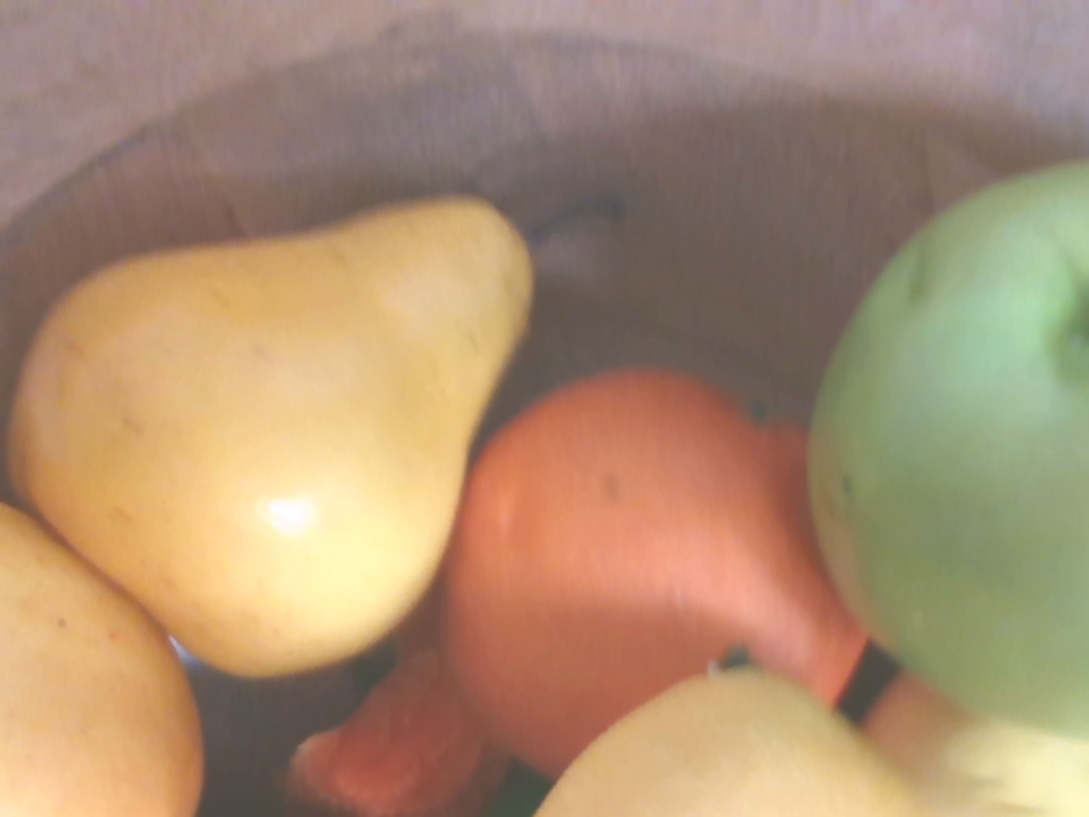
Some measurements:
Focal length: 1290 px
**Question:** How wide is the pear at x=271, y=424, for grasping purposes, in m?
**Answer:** Around 0.071 m

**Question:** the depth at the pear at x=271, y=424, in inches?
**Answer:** Around 7.5 in

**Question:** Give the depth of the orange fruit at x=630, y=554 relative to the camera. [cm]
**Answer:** Around 20.3 cm

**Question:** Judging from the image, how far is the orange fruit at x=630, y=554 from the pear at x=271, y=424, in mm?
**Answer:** Around 58 mm

